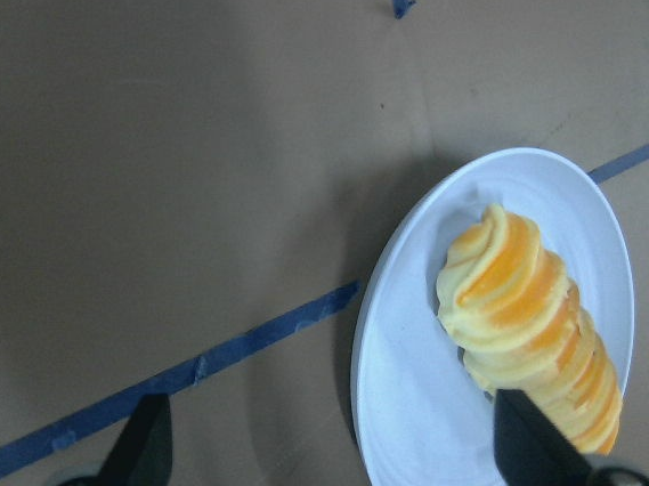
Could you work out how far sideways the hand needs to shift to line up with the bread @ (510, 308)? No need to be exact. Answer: right: 8 centimeters
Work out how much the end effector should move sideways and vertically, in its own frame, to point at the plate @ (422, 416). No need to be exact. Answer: right: 5 centimeters / down: 5 centimeters
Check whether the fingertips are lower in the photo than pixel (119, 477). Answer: no
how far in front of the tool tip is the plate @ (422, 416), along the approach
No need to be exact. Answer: 9 centimeters
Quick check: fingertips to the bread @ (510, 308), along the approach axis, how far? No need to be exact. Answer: 7 centimeters
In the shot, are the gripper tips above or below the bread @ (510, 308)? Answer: below
